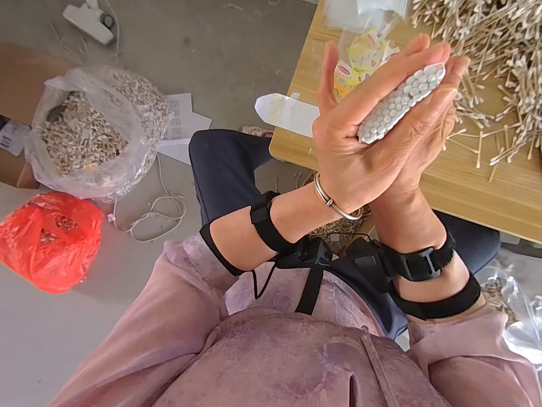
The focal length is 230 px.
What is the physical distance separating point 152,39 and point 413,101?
127.0 cm

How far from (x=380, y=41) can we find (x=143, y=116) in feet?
2.78

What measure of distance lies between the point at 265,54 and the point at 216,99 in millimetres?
282

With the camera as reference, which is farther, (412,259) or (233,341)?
(412,259)

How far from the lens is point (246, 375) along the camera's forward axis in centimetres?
18.6

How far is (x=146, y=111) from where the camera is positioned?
91.3 centimetres

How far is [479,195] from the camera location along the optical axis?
0.46 metres

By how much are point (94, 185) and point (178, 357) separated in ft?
3.01

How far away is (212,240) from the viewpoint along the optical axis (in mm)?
274

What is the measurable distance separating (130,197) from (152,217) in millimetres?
151

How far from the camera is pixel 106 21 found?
1003 mm

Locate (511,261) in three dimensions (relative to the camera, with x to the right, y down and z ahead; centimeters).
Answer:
(77.8, 18.8, 74.4)

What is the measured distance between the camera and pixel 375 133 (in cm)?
16.4

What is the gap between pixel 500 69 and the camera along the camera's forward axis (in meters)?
0.45

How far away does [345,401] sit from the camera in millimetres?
165

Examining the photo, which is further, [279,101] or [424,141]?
[279,101]

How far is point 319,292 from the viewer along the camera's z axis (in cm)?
36.5

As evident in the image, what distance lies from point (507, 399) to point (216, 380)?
25.1 cm

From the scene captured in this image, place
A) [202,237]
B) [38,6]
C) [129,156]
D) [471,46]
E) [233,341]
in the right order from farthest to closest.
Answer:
[38,6] > [129,156] > [471,46] > [202,237] > [233,341]

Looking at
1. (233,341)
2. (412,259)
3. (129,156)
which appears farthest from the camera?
(129,156)

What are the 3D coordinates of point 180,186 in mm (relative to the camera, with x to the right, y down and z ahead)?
(-401, -77, 1022)

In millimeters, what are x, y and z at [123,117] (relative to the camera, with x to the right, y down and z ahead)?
(-556, -326, 870)

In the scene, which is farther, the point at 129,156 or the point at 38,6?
the point at 38,6
